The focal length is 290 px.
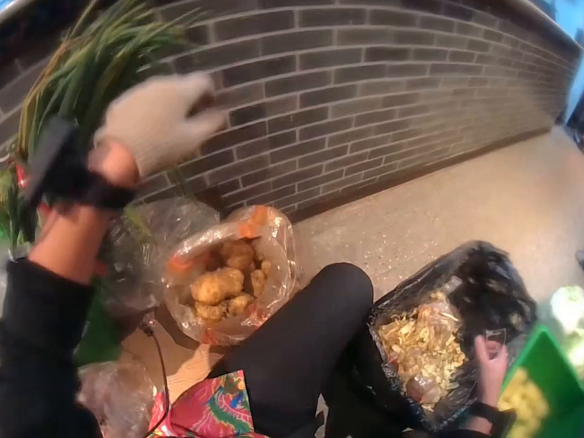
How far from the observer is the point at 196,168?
30.04 inches

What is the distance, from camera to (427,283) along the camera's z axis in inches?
29.11

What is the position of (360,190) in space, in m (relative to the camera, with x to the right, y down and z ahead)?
(0.292, -0.123, 1.195)

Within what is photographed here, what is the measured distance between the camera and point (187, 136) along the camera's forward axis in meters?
0.226

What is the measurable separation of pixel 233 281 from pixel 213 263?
81 millimetres

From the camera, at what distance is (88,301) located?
0.226 meters

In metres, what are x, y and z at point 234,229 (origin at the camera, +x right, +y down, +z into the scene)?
(-0.116, 0.021, 0.576)

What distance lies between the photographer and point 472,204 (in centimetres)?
125.6

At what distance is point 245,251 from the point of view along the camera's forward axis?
690 millimetres

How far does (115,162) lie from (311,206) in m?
0.956

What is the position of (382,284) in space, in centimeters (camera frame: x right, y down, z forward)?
(34.9, 24.2, 103.0)

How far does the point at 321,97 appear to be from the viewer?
0.738 metres

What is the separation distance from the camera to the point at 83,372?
0.419 metres

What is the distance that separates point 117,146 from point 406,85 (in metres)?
0.910

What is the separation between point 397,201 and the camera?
1.228 m

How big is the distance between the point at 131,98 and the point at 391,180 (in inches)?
46.57
